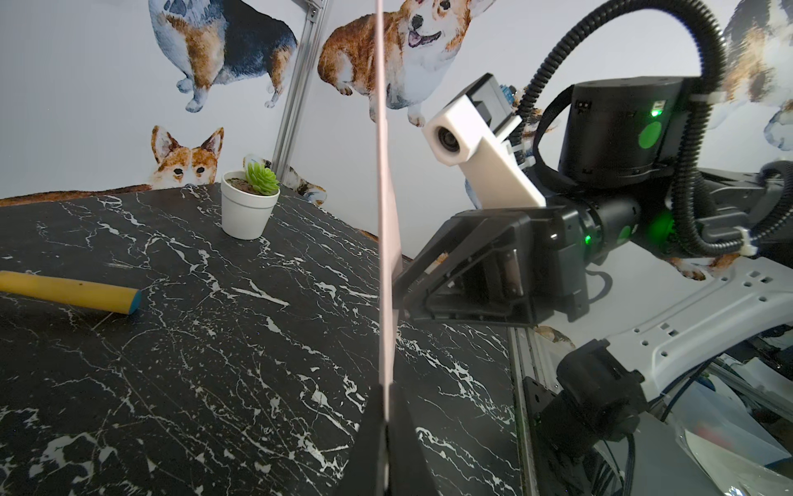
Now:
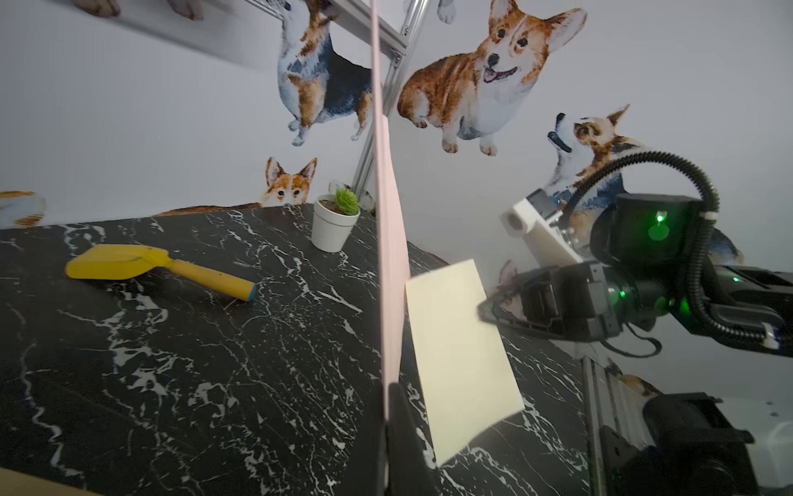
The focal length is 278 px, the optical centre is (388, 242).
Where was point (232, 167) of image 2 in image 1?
[97, 138]
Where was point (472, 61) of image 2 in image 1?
[396, 21]
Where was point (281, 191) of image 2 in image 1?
[179, 169]
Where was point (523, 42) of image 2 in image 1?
[446, 5]
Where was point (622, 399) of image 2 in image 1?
[538, 348]
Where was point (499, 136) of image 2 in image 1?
[426, 105]
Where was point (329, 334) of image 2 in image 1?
[248, 337]
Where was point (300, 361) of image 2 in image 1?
[209, 378]
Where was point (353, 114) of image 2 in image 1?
[265, 76]
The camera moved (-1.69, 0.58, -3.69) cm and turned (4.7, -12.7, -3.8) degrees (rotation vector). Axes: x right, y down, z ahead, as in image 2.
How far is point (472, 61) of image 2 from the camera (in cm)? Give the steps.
Same point in image 1: (396, 21)
Lens distortion: small, but non-square pixels can throw off triangulation
Estimated depth ≈ 66.1 cm
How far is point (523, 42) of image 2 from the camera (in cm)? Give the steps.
Same point in image 1: (446, 5)
Lens distortion: small, but non-square pixels can throw off triangulation
Estimated depth ≈ 60.2 cm
